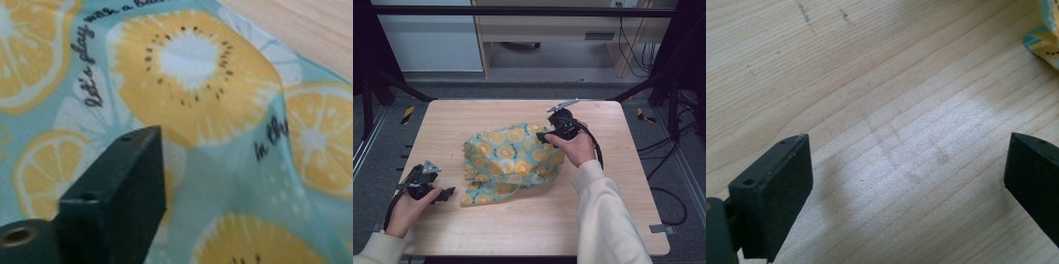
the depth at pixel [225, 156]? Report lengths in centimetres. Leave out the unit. 12.8
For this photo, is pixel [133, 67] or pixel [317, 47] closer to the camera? pixel [133, 67]
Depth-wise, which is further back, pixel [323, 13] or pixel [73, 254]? pixel [323, 13]
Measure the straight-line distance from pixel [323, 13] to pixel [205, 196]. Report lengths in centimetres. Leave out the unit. 22.0
